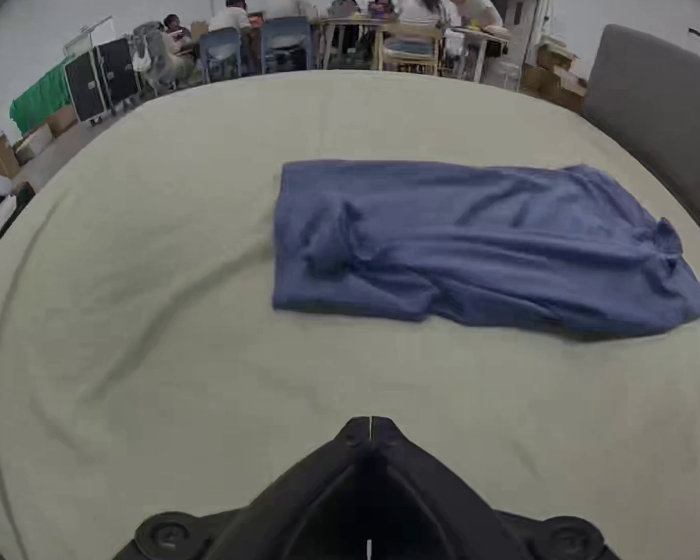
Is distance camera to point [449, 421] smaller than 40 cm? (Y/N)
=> Y
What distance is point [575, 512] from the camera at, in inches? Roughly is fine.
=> 5 in, roughly.
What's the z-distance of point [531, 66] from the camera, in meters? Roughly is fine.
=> 3.74 m from the camera.
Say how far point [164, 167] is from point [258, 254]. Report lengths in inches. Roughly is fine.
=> 13 in or so.
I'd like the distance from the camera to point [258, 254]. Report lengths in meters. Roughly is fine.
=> Around 0.28 m.
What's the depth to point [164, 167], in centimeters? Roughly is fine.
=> Around 43 cm.
